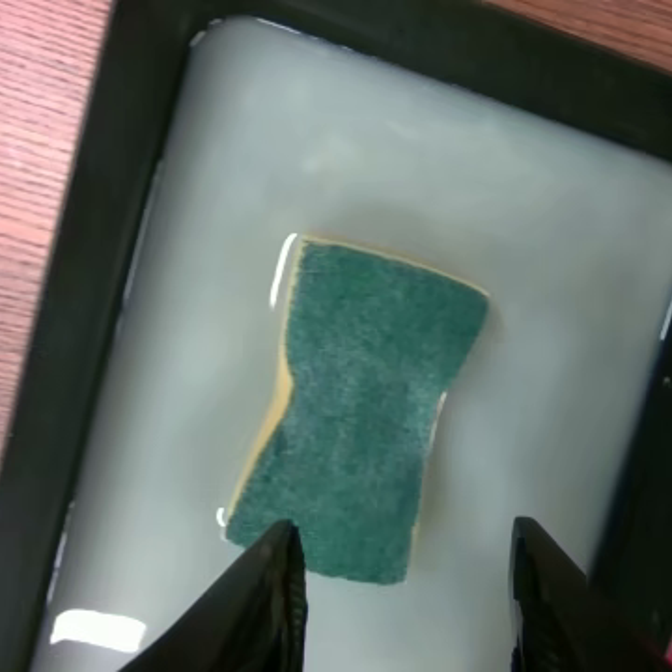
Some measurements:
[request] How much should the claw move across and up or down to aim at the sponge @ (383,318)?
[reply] Left by 0.6 cm; up by 0.5 cm.
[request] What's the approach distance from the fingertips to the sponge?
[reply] 7.9 cm.
